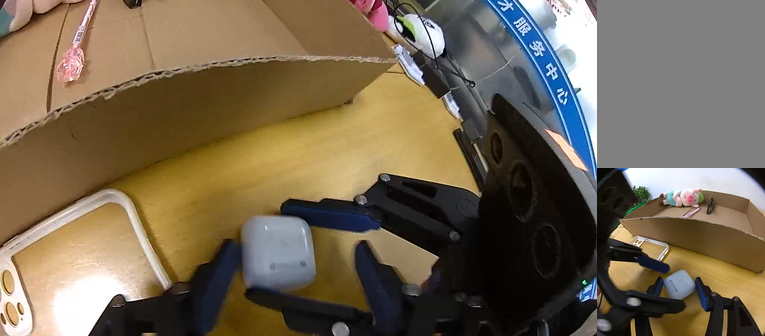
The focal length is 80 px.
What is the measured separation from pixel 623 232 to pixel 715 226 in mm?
453

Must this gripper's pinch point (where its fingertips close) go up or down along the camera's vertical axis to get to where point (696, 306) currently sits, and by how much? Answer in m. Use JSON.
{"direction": "down", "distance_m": 0.039}

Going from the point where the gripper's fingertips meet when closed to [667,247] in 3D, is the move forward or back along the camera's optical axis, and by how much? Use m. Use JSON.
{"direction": "forward", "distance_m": 0.057}

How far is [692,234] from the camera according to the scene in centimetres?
12.5

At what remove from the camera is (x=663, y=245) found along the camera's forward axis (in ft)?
0.648

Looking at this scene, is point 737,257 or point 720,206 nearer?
point 737,257

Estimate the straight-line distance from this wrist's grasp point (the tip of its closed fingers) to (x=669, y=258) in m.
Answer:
0.058

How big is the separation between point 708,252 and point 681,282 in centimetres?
7.8

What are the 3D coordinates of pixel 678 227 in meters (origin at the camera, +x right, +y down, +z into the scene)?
(-0.003, -0.040, 0.124)

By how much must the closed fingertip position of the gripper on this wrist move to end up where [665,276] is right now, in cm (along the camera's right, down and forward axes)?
(-2.6, 0.2, 1.8)

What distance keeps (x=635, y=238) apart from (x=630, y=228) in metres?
0.042

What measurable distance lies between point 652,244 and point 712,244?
15.8 centimetres

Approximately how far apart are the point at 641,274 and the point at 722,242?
0.555ft

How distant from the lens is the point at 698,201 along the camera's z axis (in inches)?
13.14

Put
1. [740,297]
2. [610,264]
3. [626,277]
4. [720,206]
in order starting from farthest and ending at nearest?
[720,206], [610,264], [626,277], [740,297]

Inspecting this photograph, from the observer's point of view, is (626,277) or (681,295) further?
(626,277)

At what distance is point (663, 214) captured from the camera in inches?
13.18

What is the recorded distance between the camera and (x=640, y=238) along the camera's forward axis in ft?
0.804

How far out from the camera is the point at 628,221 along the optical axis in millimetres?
189

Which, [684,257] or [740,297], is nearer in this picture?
[740,297]

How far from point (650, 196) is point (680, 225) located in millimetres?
1326

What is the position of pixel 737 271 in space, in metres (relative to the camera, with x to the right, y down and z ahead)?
(0.109, 0.034, 0.122)

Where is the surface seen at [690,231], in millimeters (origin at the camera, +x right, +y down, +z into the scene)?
(15, -33, 120)

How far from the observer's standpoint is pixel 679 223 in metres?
0.114

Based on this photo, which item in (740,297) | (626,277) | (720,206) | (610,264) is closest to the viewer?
(740,297)

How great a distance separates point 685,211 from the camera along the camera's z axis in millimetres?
321

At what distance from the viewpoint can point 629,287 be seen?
135mm
